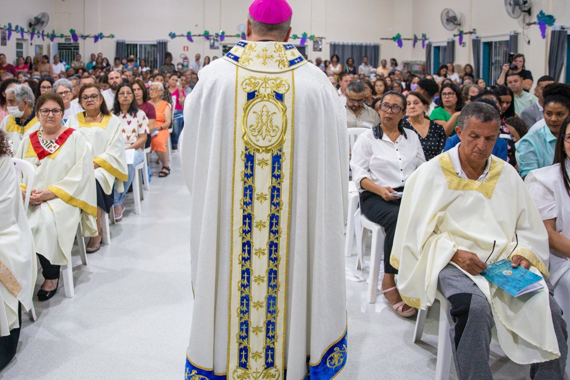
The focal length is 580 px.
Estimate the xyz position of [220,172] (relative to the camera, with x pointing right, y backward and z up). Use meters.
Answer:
(-0.23, -2.03, 0.06)

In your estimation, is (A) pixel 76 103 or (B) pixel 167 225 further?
(A) pixel 76 103

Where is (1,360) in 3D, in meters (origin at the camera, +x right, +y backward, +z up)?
(-1.27, -2.56, -0.76)

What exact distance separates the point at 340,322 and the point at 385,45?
16.6 metres

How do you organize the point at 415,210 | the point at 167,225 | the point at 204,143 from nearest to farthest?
the point at 204,143 < the point at 415,210 < the point at 167,225

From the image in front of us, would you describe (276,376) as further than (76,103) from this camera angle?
No

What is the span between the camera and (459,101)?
5.05 meters

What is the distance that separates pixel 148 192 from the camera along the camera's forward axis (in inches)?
244

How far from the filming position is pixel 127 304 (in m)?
3.34

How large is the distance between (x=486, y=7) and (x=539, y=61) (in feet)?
8.39

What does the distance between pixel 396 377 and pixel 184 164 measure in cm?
138

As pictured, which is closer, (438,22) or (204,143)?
(204,143)

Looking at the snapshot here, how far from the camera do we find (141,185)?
241 inches

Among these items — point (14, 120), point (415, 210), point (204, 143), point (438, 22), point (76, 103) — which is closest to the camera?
point (204, 143)

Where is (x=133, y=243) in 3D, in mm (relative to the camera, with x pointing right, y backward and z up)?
(-1178, -4462, -416)

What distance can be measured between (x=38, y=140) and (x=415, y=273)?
8.00ft

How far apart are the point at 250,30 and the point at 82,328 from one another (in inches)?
73.4

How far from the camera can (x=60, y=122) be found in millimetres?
3606

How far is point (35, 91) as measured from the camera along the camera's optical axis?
18.4 ft

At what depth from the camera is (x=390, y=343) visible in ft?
9.72

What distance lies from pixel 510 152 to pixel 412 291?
71.8 inches

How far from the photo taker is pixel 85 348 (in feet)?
9.23

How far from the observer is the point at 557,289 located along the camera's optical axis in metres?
2.54
